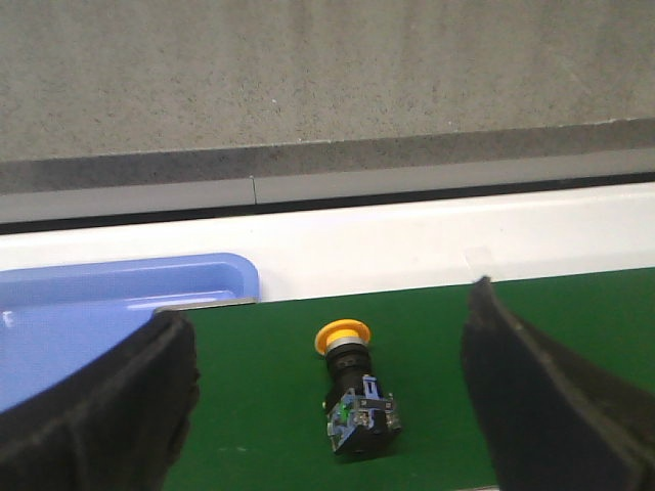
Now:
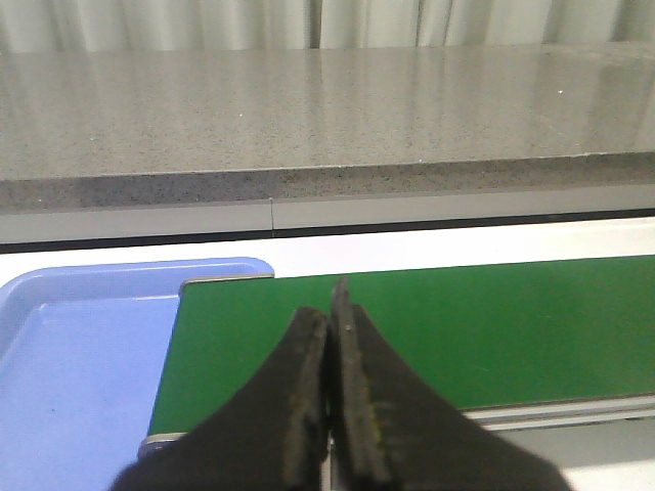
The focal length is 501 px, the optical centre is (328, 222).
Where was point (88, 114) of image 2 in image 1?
[33, 56]
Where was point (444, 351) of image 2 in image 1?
[444, 408]
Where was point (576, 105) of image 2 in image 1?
[603, 41]
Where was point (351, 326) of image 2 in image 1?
on the gripper
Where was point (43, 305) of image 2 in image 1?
[6, 313]
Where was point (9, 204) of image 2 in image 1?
out of view
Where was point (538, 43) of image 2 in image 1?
out of view
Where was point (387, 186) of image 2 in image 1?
[383, 160]
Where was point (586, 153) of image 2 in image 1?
[612, 119]
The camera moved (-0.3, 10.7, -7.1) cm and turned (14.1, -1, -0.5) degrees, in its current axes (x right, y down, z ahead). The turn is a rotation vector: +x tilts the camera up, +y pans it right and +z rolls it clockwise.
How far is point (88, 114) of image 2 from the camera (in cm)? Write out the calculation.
In image 1: (33, 56)
Lens distortion: small
Without the rotation = (33, 56) rotated by (-14.1, 1, 0.5) degrees = (59, 184)
Parallax in y = 184 - 114 = 70 px
Pixels from centre = 184 - 222 = -38 px
Depth = (focal length * move down - pixels from centre * move ahead) / parallax = (501 * 10.7 - (-38) * (-7.1)) / 70 = (5360.7 - 269.8) / 70 = 5090.9 / 70 = 72.7 cm
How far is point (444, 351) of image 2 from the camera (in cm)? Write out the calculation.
In image 1: (444, 408)
Lens distortion: small
Without the rotation = (444, 408) rotated by (-14.1, 1, 0.5) degrees = (468, 569)
Parallax in y = 569 - 351 = 218 px
Pixels from centre = 569 - 222 = 347 px
Depth = (focal length * move down - pixels from centre * move ahead) / parallax = (501 * 10.7 - 347 * (-7.1)) / 218 = (5360.7 - (-2463.7)) / 218 = 7824.4 / 218 = 35.9 cm
